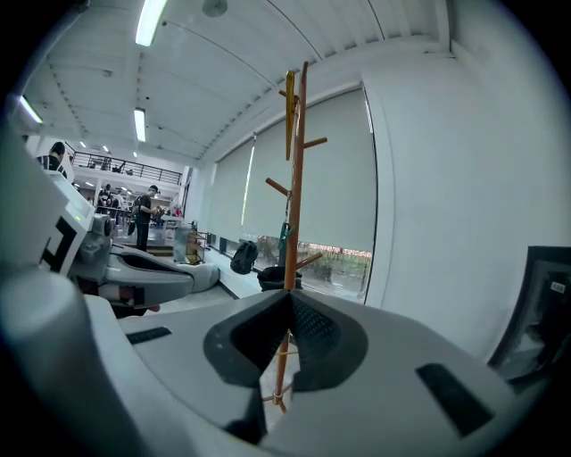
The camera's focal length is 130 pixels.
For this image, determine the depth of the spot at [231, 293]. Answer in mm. About 1677 millimeters from the camera.
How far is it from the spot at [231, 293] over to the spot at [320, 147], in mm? 2113 millimeters
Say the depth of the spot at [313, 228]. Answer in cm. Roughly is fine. That's 119 centimeters.
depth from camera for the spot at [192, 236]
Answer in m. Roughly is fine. Looks like 2.87 meters.
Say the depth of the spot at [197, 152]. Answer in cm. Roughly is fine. Around 322 centimeters.
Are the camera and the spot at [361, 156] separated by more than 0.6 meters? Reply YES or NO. YES
